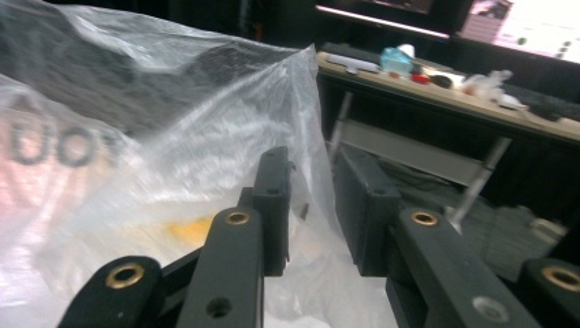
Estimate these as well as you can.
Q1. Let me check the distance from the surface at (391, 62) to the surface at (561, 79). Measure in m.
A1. 0.69 m

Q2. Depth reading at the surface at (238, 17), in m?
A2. 1.85 m

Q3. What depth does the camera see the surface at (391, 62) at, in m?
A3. 1.13 m

